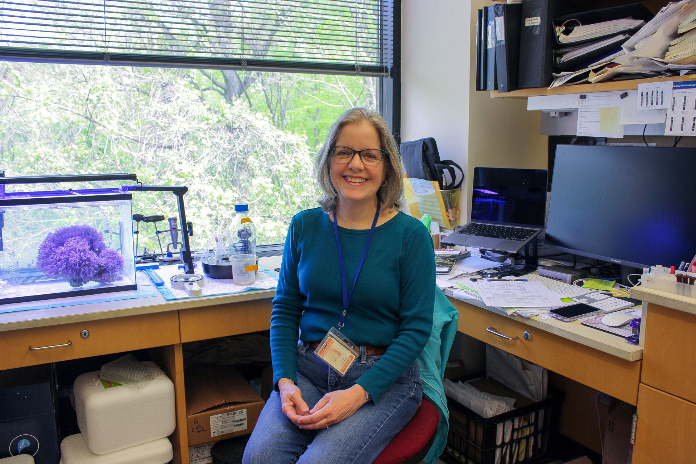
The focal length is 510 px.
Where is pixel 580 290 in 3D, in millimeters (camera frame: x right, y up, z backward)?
(791, -198, -1738)

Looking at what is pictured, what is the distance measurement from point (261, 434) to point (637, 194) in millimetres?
1397

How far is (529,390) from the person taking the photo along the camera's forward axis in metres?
2.09

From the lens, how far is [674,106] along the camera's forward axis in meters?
1.56

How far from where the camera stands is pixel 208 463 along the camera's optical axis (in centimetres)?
188

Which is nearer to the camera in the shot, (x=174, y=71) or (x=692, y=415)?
(x=692, y=415)

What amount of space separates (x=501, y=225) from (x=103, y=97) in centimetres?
181

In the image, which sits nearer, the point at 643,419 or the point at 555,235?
the point at 643,419

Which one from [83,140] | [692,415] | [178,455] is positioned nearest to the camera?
[692,415]

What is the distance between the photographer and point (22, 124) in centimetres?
212

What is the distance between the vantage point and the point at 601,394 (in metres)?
2.00

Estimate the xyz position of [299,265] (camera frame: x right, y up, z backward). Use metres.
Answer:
(-0.14, -0.10, -1.53)

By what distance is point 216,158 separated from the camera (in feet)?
8.15

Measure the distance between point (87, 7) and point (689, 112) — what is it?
2.21m

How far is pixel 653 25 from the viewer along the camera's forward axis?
158 cm

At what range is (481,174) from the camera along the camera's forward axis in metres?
2.18

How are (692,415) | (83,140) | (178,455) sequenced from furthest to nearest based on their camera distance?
(83,140), (178,455), (692,415)

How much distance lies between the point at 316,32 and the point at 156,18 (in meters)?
0.75

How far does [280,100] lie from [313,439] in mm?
1767

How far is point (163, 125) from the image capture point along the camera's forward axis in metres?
2.38

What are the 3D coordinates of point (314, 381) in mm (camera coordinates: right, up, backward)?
(-97, -429, -1459)

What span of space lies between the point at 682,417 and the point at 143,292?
163 cm
